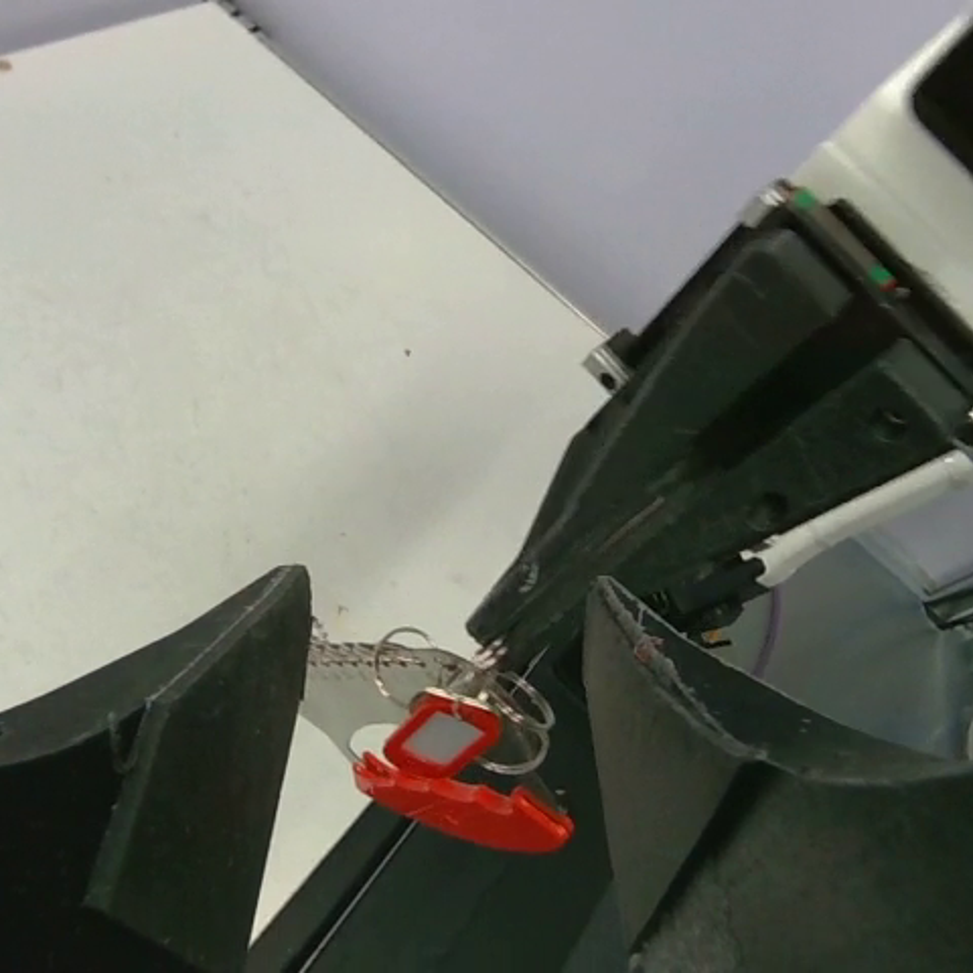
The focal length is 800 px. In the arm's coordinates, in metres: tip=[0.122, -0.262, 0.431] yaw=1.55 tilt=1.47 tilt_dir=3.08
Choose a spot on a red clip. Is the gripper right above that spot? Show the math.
Red clip: at (507, 821)
Going straight down, the gripper lands at: (219, 872)
Gap right in the image ≈ 0.061 m
Gap up in the image ≈ -0.017 m, ignoring height (the point only appears above the landing spot because of the viewpoint)
Image right, in the arm's axes = (cos(yaw), sin(yaw)) = (cos(1.55), sin(1.55)) = (0.021, 1.000)
Image up, in the arm's axes = (-sin(yaw), cos(yaw)) = (-1.000, 0.021)
Move = gap right * image right + gap up * image up = 0.061 * (0.021, 1.000) + (-0.017) * (-1.000, 0.021) = (0.018, 0.061) m
New position = tip + move = (0.122, -0.262) + (0.018, 0.061) = (0.140, -0.201) m
Distance to move = sqrt(0.018^2 + 0.061^2) = 0.064 m
Lined up (within 0.02 m)? 0.064 >= 0.02, so no
